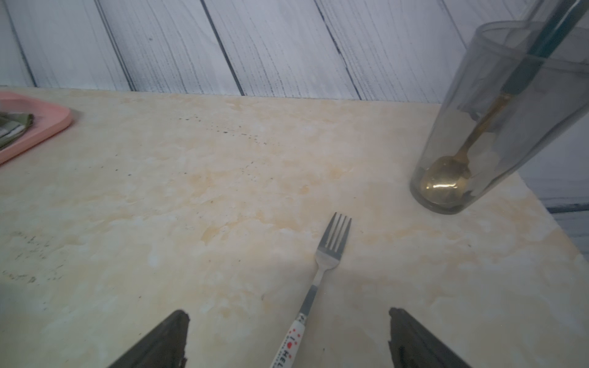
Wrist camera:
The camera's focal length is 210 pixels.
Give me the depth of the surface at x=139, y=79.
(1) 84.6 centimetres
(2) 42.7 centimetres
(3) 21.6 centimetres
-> (2)
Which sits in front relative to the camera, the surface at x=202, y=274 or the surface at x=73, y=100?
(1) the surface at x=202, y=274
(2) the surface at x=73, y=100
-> (1)
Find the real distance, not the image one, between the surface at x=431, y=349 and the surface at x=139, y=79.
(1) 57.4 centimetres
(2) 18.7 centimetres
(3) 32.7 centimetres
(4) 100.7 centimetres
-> (1)
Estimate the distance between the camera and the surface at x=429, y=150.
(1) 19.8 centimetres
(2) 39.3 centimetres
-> (1)
